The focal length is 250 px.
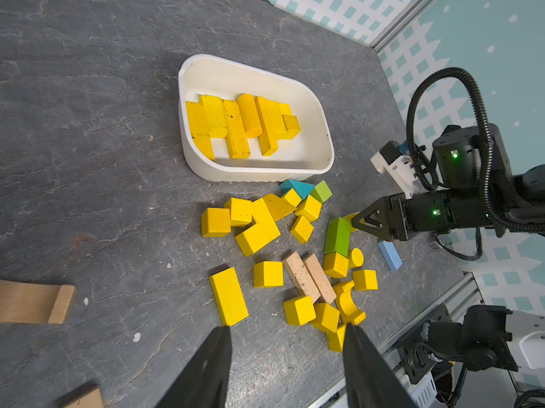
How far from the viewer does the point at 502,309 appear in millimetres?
414

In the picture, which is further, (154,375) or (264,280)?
(264,280)

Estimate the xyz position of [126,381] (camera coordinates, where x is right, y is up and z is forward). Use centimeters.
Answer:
(-14.0, -16.1, 25.4)

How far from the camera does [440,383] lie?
0.486m

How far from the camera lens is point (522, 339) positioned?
36.3 cm

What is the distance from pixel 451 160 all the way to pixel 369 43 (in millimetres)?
704

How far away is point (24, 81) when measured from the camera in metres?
0.287

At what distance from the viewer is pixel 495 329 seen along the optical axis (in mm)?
393

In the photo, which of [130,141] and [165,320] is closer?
[165,320]

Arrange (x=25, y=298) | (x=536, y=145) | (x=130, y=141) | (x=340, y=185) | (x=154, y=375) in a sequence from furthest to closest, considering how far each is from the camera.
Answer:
(x=536, y=145) → (x=340, y=185) → (x=130, y=141) → (x=154, y=375) → (x=25, y=298)

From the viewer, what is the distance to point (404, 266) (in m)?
0.538

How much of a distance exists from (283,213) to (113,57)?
0.305m

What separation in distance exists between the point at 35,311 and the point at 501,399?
88.4 cm

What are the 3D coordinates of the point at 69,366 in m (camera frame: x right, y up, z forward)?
(-0.182, -0.137, 0.238)

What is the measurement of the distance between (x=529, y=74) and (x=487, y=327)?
1.794 ft

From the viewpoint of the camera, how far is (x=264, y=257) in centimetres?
37.2

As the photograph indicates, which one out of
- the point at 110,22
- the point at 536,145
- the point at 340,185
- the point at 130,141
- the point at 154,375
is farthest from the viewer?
the point at 536,145

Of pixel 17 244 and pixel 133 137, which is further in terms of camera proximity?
pixel 133 137

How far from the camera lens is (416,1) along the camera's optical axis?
708mm

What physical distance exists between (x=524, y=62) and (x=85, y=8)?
86.4cm

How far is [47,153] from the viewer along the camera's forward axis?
278mm

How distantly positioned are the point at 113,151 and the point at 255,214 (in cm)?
19.1

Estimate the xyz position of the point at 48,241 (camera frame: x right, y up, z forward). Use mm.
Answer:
(-217, -34, 257)
